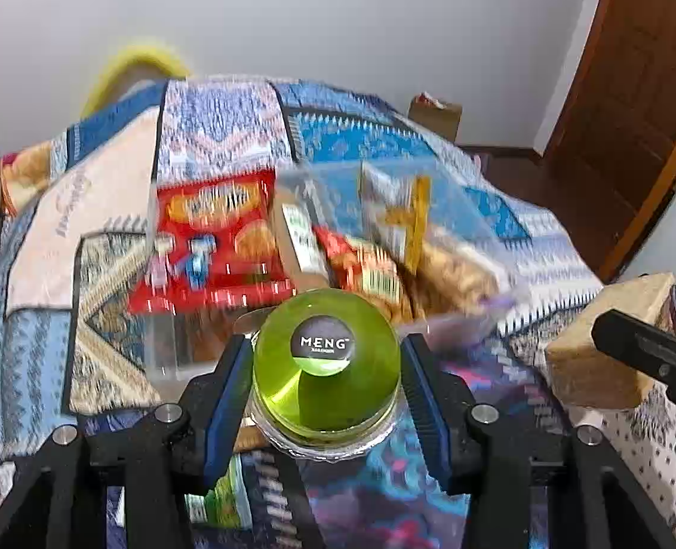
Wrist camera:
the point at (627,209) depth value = 1.408 m.
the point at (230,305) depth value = 0.187 m.
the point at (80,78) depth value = 0.894 m.
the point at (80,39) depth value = 0.797 m.
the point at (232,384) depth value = 0.091 m.
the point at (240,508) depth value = 0.179 m.
